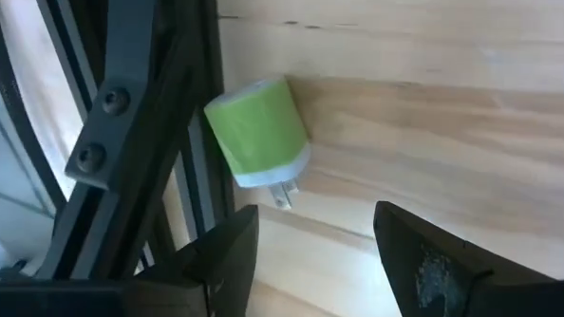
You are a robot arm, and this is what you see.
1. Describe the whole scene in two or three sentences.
A green and white object with metal prongs, which looks like a plug, lies on a light wooden surface. Black metal framing with bolts runs along the left side, right next to the object. Two black gripper fingers reach in from the bottom edge of the photo.
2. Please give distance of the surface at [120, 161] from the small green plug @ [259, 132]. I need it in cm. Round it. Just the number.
5
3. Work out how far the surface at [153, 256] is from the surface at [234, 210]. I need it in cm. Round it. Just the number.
9
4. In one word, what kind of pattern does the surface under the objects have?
Woodgrain
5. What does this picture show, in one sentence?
It shows a robot gripper's black fingers near a green and white plug-like object lying beside a black metal frame.
